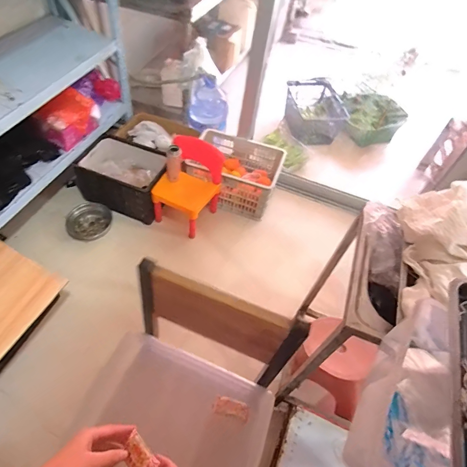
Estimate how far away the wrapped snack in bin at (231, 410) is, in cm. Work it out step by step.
Edge pixels: (214, 403), (248, 414)
Real size ≈ 8.3 cm
Size in the image = √((248 - 214)² + (414 - 403)²) = 36 px
Focal length ≈ 340 px
Depth = focal length × real size / size in the image = 340 × 8.3 / 36 = 78.4 cm
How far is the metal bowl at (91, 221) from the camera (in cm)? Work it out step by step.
Edge pixels: (65, 221), (112, 221)
Real size ≈ 23.7 cm
Size in the image = 112 - 65 = 47 px
Depth = focal length × real size / size in the image = 340 × 23.7 / 47 = 171.4 cm
